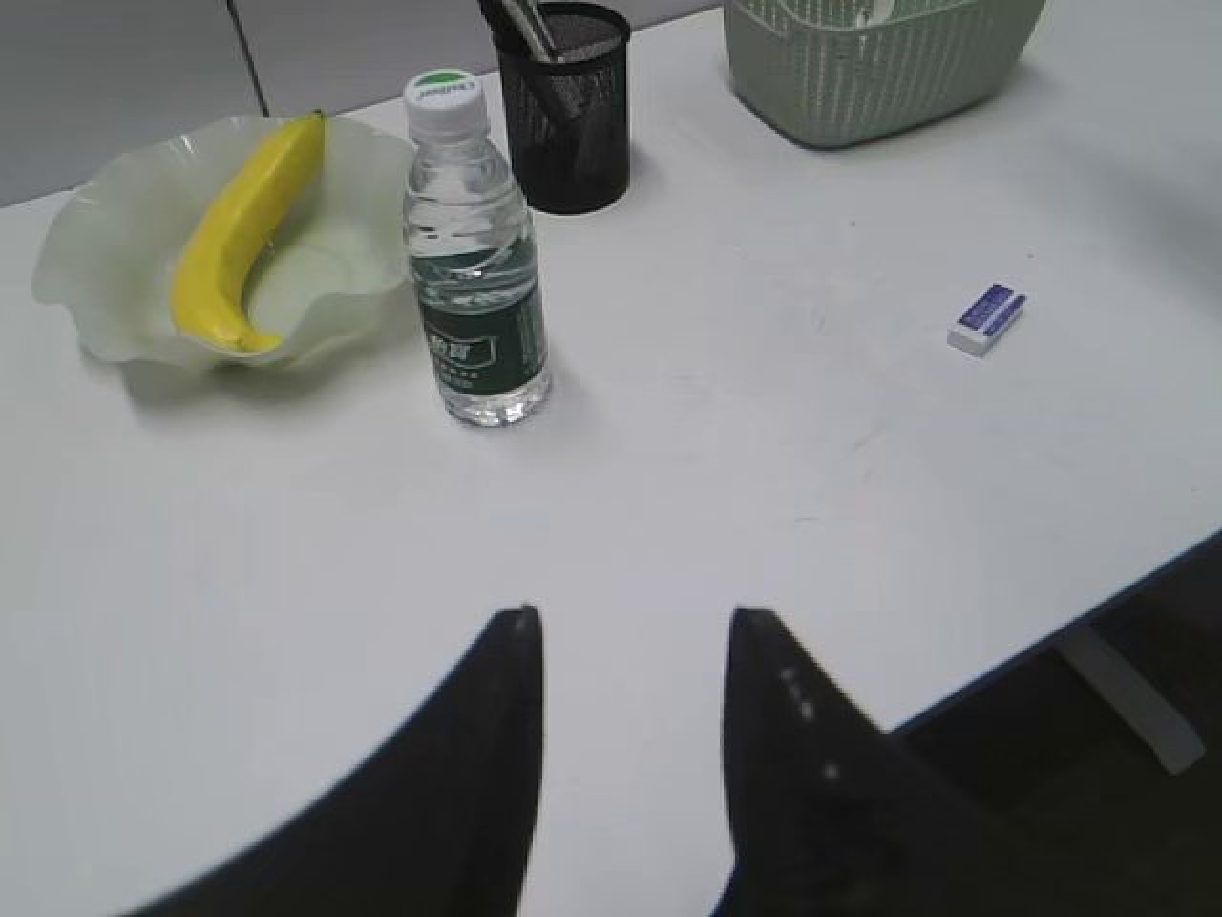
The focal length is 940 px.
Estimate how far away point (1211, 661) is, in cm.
118.0
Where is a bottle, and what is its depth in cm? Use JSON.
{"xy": [468, 230], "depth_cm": 40.0}
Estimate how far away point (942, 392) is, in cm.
48.9
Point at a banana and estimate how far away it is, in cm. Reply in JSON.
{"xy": [252, 205], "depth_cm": 54.8}
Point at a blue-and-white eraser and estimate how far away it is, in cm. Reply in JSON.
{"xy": [982, 325], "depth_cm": 50.5}
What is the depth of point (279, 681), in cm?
39.0
